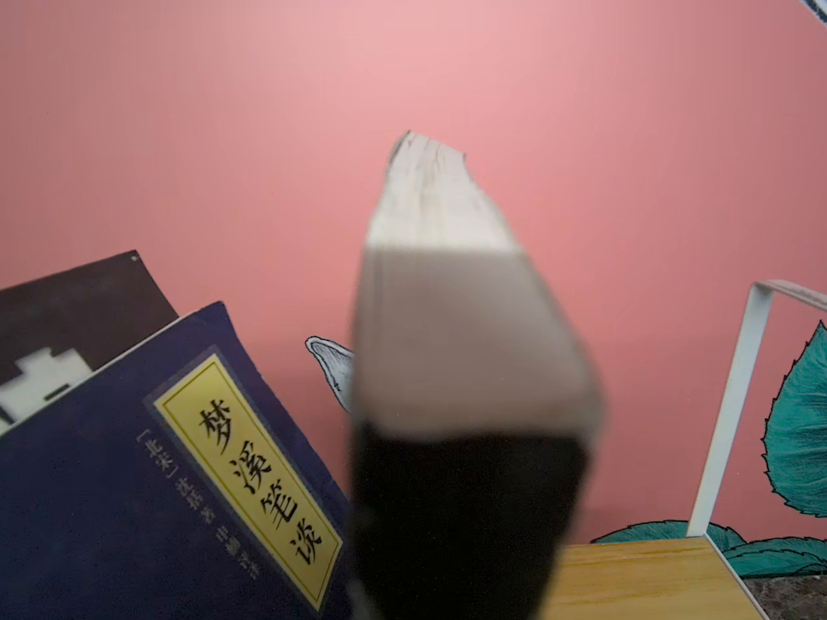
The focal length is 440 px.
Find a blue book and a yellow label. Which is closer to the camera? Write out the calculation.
Blue book: pixel (106, 576), depth: about 10.5 cm
Yellow label: pixel (206, 410), depth: about 14.5 cm
Depths: 10.5 < 14.5
Closer to the camera: blue book
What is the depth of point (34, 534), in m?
0.096
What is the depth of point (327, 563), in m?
0.167
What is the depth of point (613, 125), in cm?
33.8
